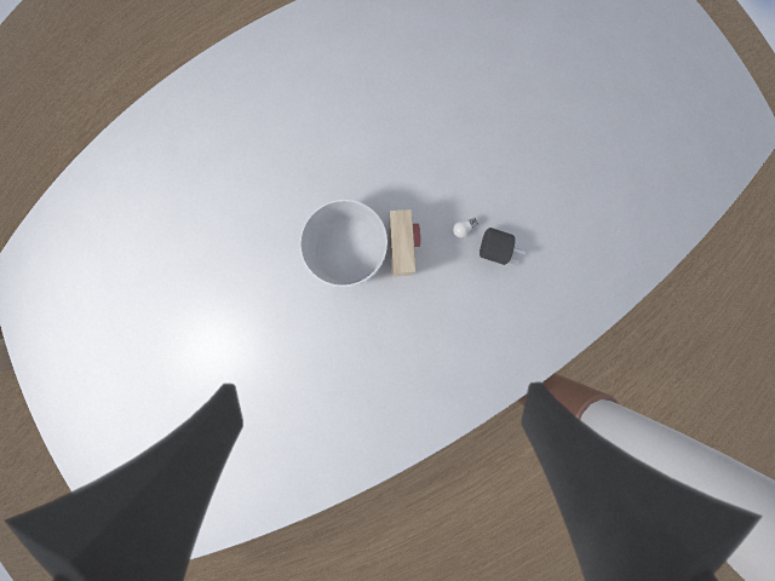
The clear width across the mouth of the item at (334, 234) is 0.10m.
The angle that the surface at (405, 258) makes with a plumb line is 90°.
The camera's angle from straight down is 2°.
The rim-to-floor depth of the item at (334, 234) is 0.06m.
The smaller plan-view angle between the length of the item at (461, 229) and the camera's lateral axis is 31°.
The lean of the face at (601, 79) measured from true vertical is 90°.
